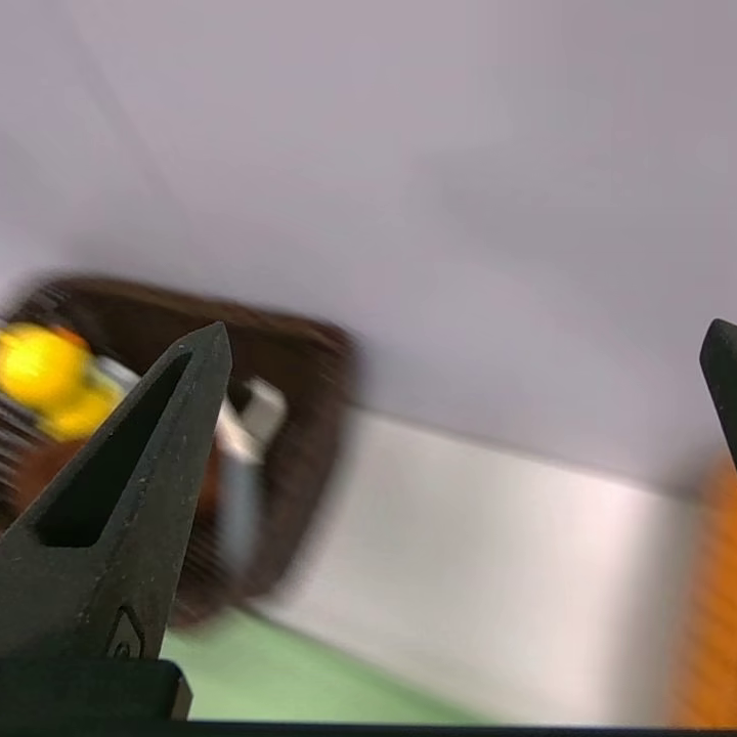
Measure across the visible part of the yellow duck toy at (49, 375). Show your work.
True span ≈ 5.9 cm
Opposite edges: (22, 404), (83, 339)
Apparent span = √((83 − 22)² + (404 − 339)²) = 89 px
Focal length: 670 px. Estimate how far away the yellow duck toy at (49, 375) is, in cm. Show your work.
Distance = focal length × true span / apparent span = 670 × 5.9 / 89 = 44.4 cm
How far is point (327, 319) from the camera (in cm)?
41.6
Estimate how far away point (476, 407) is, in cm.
43.2
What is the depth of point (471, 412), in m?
0.44
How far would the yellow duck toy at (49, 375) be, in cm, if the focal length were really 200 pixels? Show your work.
Distance = focal length × true span / apparent span = 200 × 5.9 / 89 = 13.3 cm
